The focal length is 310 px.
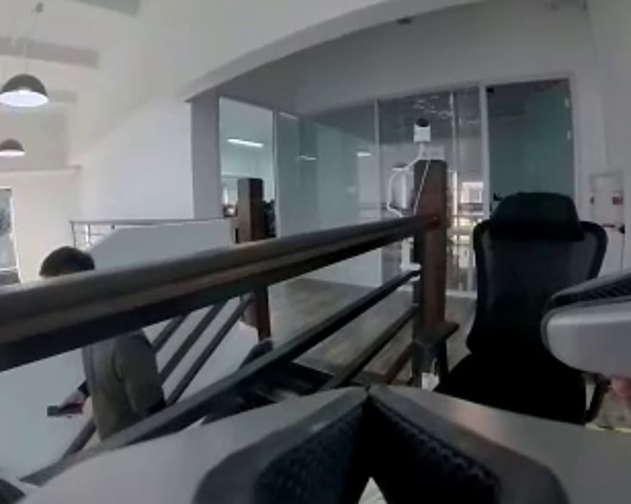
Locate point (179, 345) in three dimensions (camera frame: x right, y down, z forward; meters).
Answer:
(-0.896, 0.611, 1.952)

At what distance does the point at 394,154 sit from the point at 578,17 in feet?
8.062

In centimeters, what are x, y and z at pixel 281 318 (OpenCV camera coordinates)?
(-32.9, 64.0, 296.3)

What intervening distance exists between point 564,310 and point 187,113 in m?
3.364

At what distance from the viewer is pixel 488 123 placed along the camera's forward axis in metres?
2.736

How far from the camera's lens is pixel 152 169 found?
131.09 inches

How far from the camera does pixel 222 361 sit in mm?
2199

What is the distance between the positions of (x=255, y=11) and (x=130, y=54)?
246.6 centimetres

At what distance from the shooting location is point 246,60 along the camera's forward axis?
202.3cm

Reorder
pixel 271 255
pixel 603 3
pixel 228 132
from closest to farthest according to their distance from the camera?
pixel 271 255 → pixel 603 3 → pixel 228 132

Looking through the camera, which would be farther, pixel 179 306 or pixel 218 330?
pixel 218 330

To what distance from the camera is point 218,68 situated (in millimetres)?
2157

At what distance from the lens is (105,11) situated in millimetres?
2813

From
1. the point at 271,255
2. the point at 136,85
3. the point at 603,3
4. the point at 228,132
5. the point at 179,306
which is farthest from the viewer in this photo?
the point at 228,132

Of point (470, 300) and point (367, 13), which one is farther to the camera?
point (470, 300)

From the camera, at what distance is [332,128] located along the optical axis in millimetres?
3955

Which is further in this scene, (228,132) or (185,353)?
(228,132)

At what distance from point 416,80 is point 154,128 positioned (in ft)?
9.695

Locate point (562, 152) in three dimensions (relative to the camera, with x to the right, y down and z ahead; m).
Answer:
(2.345, -0.942, 2.312)

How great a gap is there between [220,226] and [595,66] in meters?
3.563

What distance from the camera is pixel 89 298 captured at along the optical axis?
306 mm

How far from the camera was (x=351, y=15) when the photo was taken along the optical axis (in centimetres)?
142.7

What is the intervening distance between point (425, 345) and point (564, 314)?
0.904m
